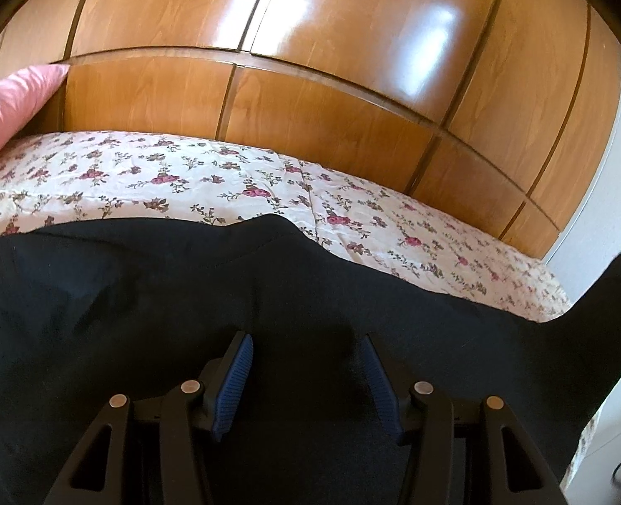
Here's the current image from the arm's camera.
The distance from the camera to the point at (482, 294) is 27.6cm.
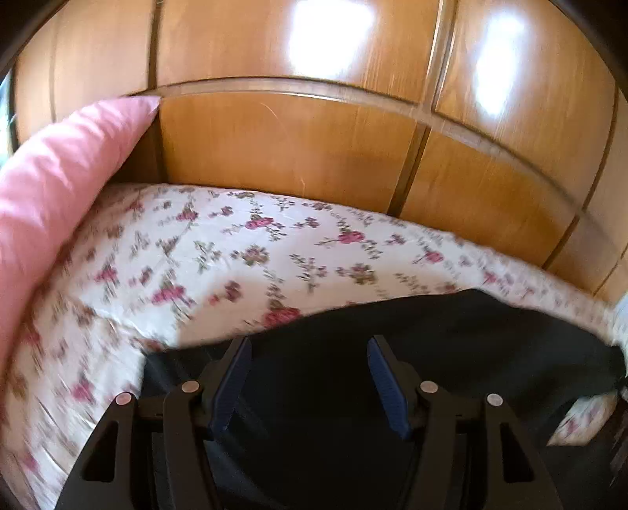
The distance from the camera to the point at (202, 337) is 15.4cm.
